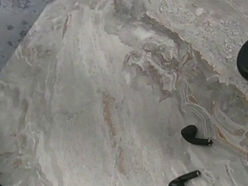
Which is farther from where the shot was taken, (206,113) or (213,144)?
(206,113)

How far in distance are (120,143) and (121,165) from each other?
28mm

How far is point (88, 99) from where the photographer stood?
1.489 feet

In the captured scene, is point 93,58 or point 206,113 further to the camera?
point 93,58

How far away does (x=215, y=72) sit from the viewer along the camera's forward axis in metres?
0.341

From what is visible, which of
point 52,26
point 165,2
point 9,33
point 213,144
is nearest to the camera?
point 213,144

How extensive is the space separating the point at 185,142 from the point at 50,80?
28.3 cm

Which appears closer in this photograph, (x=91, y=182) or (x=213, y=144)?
(x=213, y=144)

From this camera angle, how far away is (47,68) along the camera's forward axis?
558 mm

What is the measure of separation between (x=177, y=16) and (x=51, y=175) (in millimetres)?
258

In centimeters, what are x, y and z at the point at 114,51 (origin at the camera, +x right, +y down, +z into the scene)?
(-1.3, -5.6, 46.5)

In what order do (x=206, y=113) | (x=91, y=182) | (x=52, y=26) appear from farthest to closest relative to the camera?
(x=52, y=26)
(x=91, y=182)
(x=206, y=113)

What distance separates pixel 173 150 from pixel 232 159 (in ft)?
0.204

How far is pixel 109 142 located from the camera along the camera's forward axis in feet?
1.290

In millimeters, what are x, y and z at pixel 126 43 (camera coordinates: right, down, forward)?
(4, -66, 456)

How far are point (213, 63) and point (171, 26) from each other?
0.089 m

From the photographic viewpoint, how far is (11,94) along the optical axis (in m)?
0.600

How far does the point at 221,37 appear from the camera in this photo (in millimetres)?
357

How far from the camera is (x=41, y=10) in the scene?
2.370 ft

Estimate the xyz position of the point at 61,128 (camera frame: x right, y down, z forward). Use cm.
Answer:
(-8.6, 4.9, 46.4)

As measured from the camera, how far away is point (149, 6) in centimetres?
45.9

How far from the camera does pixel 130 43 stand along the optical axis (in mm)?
448

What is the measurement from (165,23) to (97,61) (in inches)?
4.42
